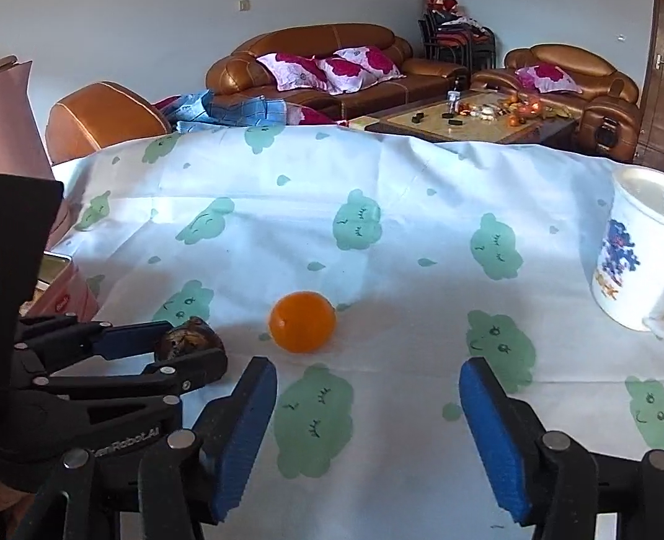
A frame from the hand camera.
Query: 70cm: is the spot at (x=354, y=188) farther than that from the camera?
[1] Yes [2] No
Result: [2]
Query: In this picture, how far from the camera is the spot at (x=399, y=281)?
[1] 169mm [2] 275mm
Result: [2]
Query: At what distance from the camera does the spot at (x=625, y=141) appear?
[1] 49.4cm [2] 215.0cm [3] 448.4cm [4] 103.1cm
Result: [2]
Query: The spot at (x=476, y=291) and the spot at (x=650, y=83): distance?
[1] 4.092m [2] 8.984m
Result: [1]
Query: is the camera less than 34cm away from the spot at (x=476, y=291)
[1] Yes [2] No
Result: [1]
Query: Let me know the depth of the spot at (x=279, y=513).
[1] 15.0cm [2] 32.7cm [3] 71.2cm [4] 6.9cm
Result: [1]
